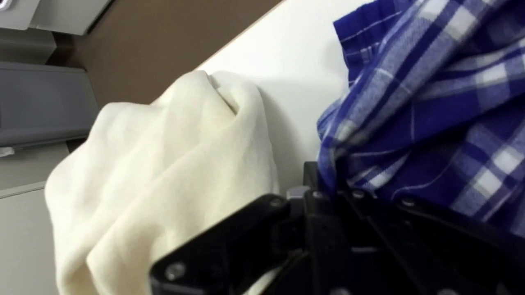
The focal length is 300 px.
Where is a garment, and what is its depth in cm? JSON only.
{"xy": [146, 197], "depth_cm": 19.8}
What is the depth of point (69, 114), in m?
2.201
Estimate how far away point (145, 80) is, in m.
1.912
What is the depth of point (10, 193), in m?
2.055
